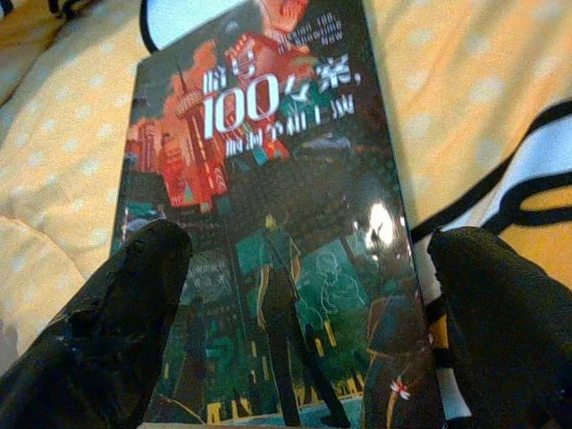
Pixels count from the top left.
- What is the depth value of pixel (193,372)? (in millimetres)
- The camera is 137 millimetres from pixel (193,372).
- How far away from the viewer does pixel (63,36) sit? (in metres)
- Somewhere near 0.268 metres.
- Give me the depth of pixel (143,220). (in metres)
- Somewhere near 0.175 metres.
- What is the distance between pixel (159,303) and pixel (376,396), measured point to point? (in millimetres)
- The distance is about 72 millimetres.
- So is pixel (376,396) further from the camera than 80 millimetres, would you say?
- yes
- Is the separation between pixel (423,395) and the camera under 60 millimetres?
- no
